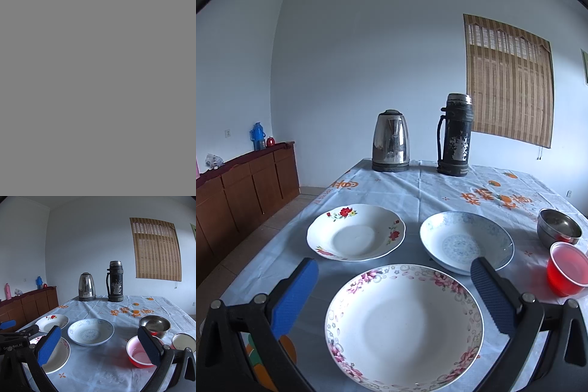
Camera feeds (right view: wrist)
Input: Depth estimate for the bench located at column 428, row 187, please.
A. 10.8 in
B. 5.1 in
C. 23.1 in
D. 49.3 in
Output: C
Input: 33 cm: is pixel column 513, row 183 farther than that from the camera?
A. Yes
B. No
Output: A
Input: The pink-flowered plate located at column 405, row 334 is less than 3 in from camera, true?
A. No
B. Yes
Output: A
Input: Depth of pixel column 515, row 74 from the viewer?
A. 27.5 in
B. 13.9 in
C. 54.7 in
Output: C
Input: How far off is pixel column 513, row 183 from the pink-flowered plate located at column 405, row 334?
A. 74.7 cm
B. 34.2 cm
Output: A
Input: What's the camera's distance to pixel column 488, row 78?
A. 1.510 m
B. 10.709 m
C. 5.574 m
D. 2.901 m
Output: A
